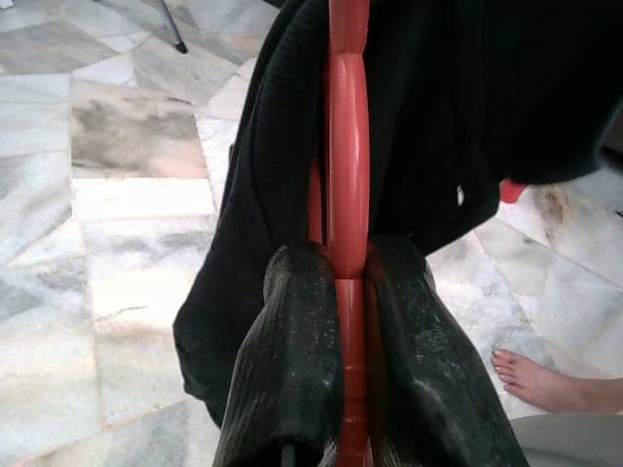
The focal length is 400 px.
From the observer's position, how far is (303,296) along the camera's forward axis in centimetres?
6.7

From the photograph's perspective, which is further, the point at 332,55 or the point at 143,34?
the point at 143,34

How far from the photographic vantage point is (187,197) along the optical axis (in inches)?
36.52

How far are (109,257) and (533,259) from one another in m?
1.036

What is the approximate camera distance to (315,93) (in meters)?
0.099

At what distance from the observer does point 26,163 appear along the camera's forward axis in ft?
2.967

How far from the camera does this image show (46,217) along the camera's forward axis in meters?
0.839

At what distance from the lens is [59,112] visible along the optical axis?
1.007 meters

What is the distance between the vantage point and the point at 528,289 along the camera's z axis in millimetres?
985

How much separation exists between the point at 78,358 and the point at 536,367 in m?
0.909

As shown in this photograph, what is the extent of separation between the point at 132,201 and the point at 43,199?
187 mm

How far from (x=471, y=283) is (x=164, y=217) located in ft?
2.450

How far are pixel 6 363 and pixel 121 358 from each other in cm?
18.4

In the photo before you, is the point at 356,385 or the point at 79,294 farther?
the point at 79,294

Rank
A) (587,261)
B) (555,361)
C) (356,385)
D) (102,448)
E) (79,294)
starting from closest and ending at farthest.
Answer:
(356,385), (102,448), (79,294), (555,361), (587,261)

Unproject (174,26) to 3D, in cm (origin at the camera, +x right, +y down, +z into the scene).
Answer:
(-43.0, -62.7, 118.2)

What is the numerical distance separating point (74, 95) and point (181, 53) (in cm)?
34.9

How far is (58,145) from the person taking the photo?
94.8 cm

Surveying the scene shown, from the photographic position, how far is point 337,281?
3.25 inches

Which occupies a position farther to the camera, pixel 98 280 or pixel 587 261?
pixel 587 261

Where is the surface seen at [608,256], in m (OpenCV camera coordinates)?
(0.820, 0.065, 1.097)

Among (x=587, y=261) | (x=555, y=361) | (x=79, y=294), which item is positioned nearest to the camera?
(x=79, y=294)

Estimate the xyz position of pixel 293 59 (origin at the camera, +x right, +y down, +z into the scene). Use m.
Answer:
(-0.006, -0.043, 0.097)
